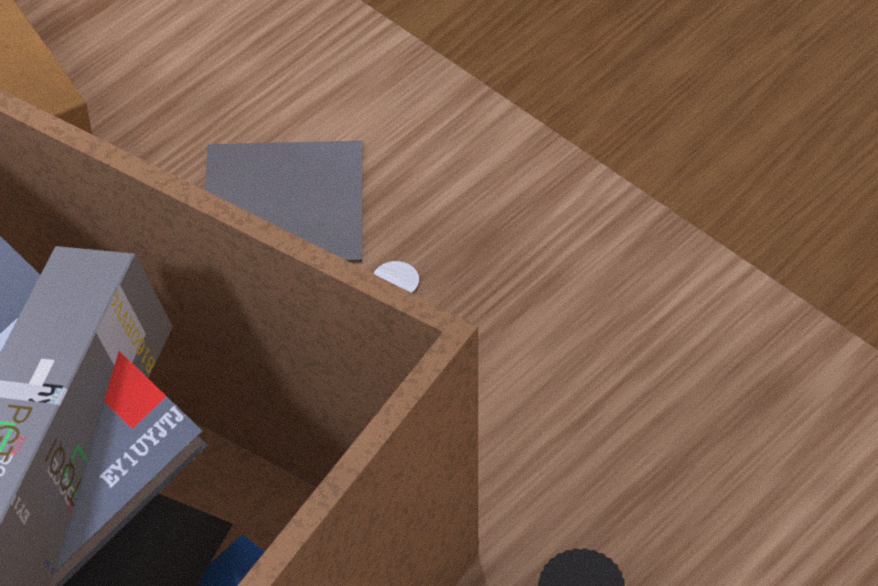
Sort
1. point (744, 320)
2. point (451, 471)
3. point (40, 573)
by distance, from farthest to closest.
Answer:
point (744, 320) → point (451, 471) → point (40, 573)

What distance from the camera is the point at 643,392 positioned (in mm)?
1205

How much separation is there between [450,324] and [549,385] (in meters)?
0.201

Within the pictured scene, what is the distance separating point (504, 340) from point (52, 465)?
0.308 m

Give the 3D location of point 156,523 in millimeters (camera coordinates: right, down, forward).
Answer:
(-118, 96, 1039)

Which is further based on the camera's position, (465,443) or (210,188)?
(210,188)

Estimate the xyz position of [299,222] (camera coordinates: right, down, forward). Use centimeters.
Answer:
(-7.1, -3.6, 127.2)

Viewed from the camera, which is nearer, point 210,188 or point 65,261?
point 65,261

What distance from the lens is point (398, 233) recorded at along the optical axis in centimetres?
127.0

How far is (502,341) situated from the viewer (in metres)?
1.225

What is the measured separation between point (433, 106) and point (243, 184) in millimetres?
113

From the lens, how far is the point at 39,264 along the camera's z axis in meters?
1.172

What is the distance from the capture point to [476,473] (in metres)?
1.095

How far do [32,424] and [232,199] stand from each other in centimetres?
32.2

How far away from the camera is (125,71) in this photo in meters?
1.344

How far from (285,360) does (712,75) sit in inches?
56.96

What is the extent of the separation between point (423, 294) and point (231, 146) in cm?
14.1

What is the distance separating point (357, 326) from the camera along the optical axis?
3.440 feet

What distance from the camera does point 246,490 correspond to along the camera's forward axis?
116.8cm

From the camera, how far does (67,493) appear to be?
99.6 centimetres

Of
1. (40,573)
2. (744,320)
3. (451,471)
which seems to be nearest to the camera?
(40,573)

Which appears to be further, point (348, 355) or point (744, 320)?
point (744, 320)

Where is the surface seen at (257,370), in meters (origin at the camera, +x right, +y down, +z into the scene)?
(-0.082, 0.035, 1.123)
